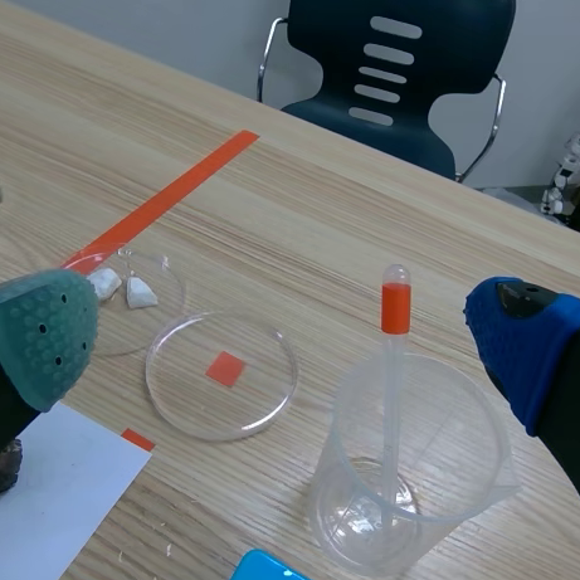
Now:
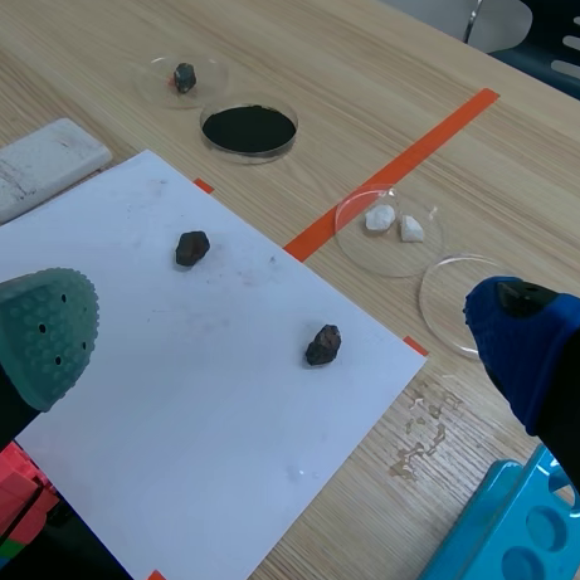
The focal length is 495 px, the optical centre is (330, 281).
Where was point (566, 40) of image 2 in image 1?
[357, 89]
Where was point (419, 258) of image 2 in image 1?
[151, 326]
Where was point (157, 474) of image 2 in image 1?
out of view
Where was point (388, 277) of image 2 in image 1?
[107, 356]
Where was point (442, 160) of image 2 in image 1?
[188, 209]
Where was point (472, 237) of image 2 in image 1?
[219, 291]
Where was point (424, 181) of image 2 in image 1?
[165, 235]
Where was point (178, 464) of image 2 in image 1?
out of view
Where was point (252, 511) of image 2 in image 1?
out of view
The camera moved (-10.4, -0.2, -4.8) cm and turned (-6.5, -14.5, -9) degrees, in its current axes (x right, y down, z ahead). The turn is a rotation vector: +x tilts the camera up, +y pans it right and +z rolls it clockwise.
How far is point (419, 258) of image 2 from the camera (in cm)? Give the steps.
Same point in image 1: (151, 326)
Lens distortion: small
Corrected for the turn = (151, 326) rotated by (6.5, 14.5, 9) degrees = (283, 251)
Shift in x = 283 - 419 = -136 px
Pixels from centre = 283 - 330 = -47 px
Depth = (focal length * move right - pixels from centre * move ahead) / shift = (495 * (-10.4) - (-47) * (-4.8)) / (-136) = (-5148 - 225.6) / (-136) = -5373.6 / (-136) = 39.5 cm
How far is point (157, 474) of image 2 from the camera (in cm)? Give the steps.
Same point in image 1: out of view, so can't triangulate
Estimated depth ≈ 28.0 cm
